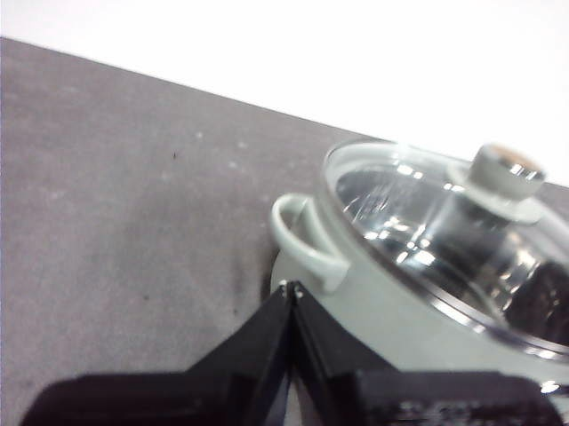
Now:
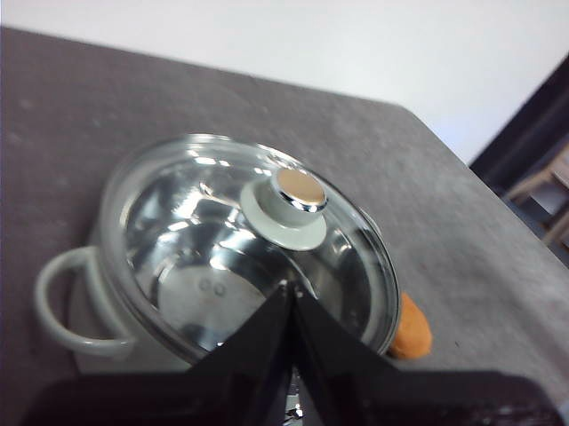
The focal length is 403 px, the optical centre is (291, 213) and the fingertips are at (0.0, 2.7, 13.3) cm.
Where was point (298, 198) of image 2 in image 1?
[515, 163]
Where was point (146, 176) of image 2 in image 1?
[351, 167]
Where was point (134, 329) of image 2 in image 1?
[348, 252]
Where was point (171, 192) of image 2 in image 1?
[367, 191]
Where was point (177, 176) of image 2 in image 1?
[374, 178]
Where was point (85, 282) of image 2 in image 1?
[305, 222]
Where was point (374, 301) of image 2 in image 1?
out of view
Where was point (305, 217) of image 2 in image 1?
[519, 187]
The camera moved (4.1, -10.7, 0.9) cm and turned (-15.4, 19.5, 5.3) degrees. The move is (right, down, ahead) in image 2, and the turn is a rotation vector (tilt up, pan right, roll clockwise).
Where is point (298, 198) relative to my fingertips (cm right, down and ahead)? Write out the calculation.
Match in image 1: (515, 163)
Lens distortion: small
With the camera's turn undone = (515, 163) rotated by (15.4, -19.5, -5.3) degrees = (358, 45)
Shift in y = 45 − 198 = -153 px
Pixels from centre = 45 − 213 = -168 px
Depth = (focal length × move down − pixels from centre × move ahead) ÷ shift = (403 × (-10.7) − (-168) × 0.9) ÷ (-153) = (-4312.1 − (-151.2)) ÷ (-153) = -4160.9 ÷ (-153) = 27.2 cm
Right of the camera = (x − centre x) × depth ÷ focal length = (298 − 291) × 27.2 ÷ 403 = 0.5 cm
Down from the camera = (y − centre y) × depth ÷ focal length = (198 − 213) × 27.2 ÷ 403 = -1.0 cm
From the fingertips = (right, down, depth) − fingertips = (0.5, -1.0, 27.2) − (0.0, 2.7, 13.3) = (0.5, -3.7, 13.9) cm
Would closing now pinch that exact spot? no
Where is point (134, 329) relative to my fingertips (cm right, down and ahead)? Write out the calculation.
Match in image 1: (348, 252)
Lens distortion: small
With the camera's turn undone = (348, 252) rotated by (15.4, -19.5, -5.3) degrees = (207, 143)
Shift in y = 143 − 329 = -186 px
Pixels from centre = 143 − 213 = -70 px
Depth = (focal length × move down − pixels from centre × move ahead) ÷ shift = (403 × (-10.7) − (-70) × 0.9) ÷ (-186) = (-4312.1 − (-63)) ÷ (-186) = -4249.1 ÷ (-186) = 22.8 cm
Right of the camera = (x − centre x) × depth ÷ focal length = (134 − 291) × 22.8 ÷ 403 = -8.9 cm
Down from the camera = (y − centre y) × depth ÷ focal length = (329 − 213) × 22.8 ÷ 403 = 6.6 cm
From the fingertips = (right, down, depth) − fingertips = (-8.9, 6.6, 22.8) − (0.0, 2.7, 13.3) = (-8.9, 3.9, 9.5) cm
Would closing now pinch that exact spot? no
